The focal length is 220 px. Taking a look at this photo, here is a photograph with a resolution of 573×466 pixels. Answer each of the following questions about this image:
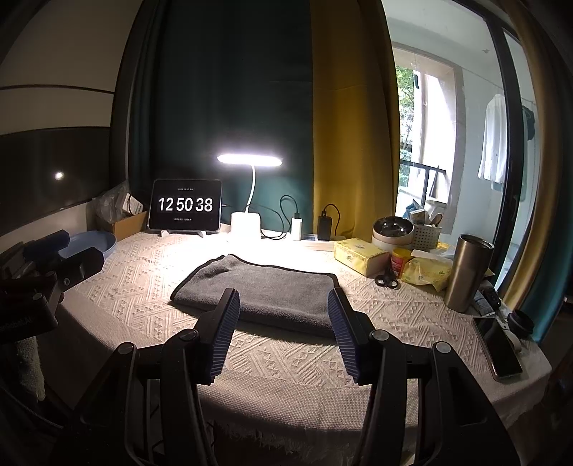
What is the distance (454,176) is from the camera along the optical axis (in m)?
1.733

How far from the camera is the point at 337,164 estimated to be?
0.634 meters

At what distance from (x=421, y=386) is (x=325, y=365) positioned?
23.6 cm

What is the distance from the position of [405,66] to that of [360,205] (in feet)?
8.184

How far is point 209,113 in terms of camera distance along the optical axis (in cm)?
63.7

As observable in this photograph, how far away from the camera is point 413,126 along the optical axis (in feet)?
6.766

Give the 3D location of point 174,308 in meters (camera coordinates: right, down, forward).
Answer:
(-0.195, 0.132, 0.340)

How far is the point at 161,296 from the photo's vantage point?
14.34 inches

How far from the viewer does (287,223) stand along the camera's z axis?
28.26 inches

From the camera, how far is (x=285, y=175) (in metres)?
0.665

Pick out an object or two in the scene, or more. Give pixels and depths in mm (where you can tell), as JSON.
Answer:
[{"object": "phone", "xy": [496, 346]}, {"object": "steel tumbler", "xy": [467, 272], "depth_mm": 317}]

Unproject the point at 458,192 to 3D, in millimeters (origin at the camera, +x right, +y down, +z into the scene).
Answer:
(1844, -439, 1767)

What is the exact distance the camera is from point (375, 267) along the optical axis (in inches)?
19.83

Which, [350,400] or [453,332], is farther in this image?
[453,332]

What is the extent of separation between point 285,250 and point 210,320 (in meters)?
0.541

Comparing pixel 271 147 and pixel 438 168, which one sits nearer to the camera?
pixel 271 147

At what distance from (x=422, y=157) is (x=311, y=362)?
265.8 cm

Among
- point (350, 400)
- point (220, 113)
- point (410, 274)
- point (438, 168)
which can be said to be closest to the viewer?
point (350, 400)
